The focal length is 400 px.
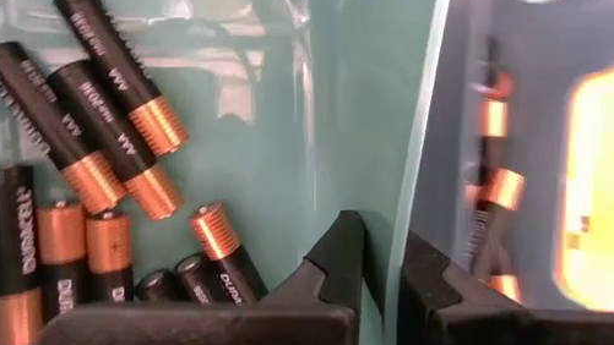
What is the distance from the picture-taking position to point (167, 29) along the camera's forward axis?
0.421 feet

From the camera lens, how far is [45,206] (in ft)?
0.38

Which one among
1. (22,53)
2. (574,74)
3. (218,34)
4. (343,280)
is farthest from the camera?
(574,74)

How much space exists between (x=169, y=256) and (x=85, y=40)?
0.235 feet

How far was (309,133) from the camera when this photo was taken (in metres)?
0.14

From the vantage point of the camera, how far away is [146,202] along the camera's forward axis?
122 mm

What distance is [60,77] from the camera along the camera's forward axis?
0.11m

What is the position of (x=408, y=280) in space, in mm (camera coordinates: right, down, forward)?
(17, 18, 67)

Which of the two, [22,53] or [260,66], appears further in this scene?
[260,66]

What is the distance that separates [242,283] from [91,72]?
0.08m

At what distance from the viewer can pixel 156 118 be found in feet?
0.40

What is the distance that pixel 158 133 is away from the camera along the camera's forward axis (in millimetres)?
122

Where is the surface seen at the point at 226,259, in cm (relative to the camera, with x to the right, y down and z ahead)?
(-2.7, 2.9, 13.2)

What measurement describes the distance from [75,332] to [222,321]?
1.3cm

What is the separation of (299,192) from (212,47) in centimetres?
5.9

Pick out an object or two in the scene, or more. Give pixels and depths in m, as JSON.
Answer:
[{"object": "blue bin", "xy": [495, 186], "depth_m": 0.175}]

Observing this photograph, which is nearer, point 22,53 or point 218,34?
point 22,53

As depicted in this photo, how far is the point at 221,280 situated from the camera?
0.437 ft
